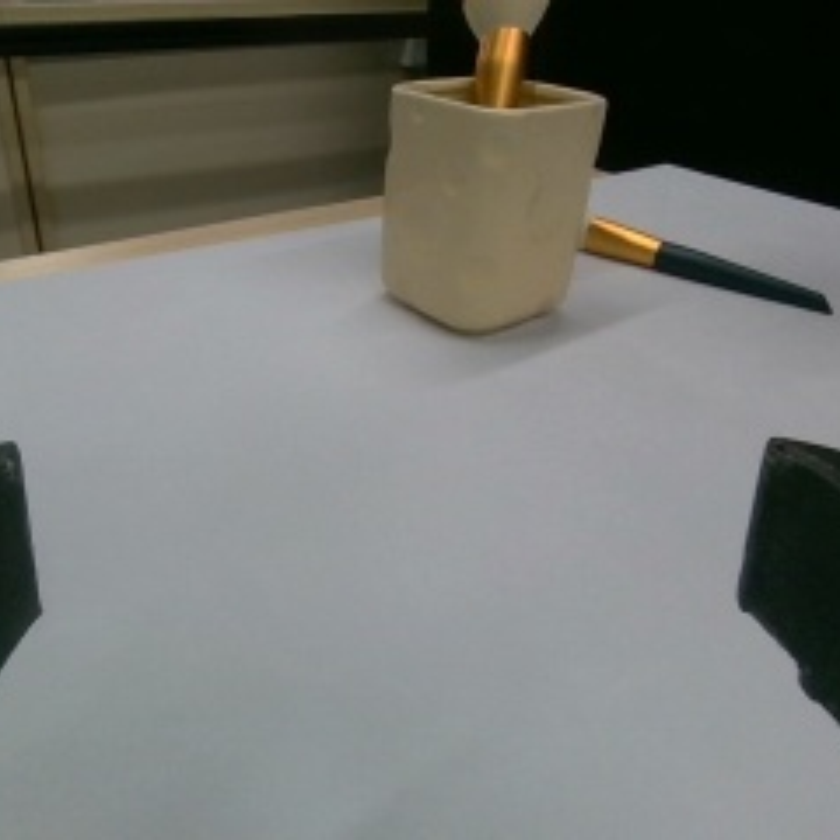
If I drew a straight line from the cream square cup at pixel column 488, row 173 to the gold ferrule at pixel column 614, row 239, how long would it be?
That's roughly 18.0 centimetres.

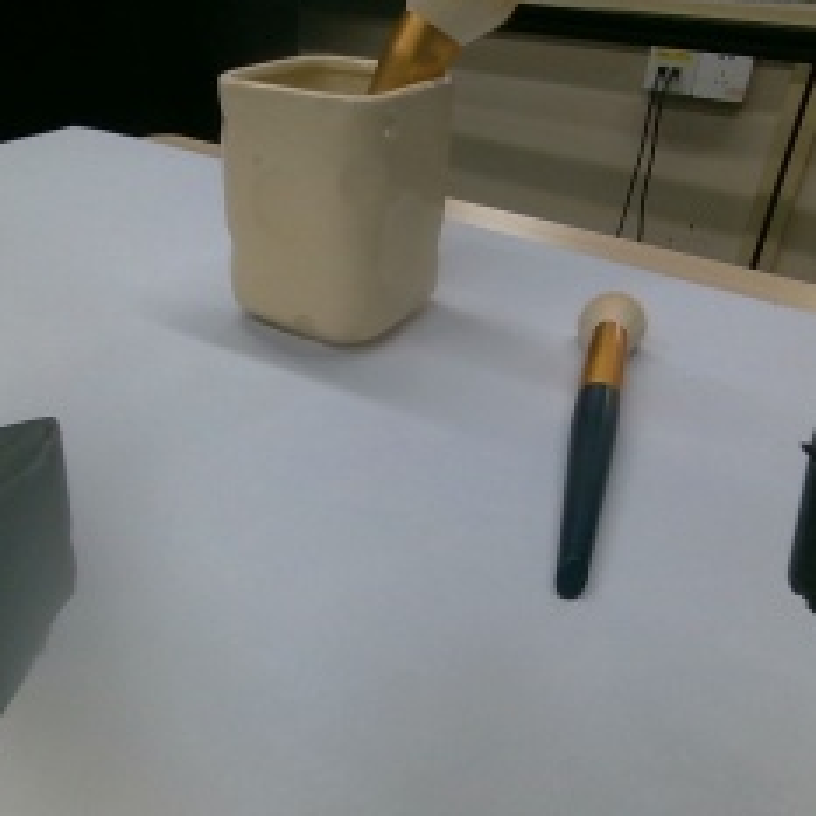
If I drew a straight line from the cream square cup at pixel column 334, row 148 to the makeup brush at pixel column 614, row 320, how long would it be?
That's roughly 13.8 centimetres.

